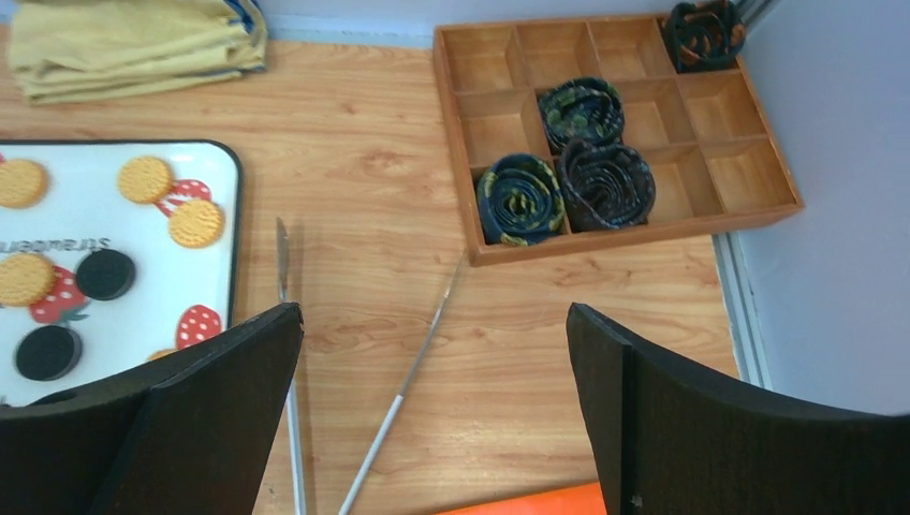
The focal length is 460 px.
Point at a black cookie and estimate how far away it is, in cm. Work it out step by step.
Position in the image: (48, 351)
Edge pixels: (48, 326), (48, 380)
Span in pixels = 380 − 326 = 54 px
Actual span ≈ 4.5 cm
Depth = focal length × actual span ÷ span in pixels = 460 × 4.5 ÷ 54 = 38.3 cm
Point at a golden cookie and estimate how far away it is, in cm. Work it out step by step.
Position in the image: (197, 217)
Edge pixels: (169, 224), (223, 224)
Span in pixels = 223 − 169 = 54 px
Actual span ≈ 5.1 cm
Depth = focal length × actual span ÷ span in pixels = 460 × 5.1 ÷ 54 = 43.4 cm
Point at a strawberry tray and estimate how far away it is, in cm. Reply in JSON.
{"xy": [172, 311], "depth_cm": 41.5}
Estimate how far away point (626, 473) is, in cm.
10.1
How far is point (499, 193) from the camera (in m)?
0.442
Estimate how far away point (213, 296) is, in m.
0.423
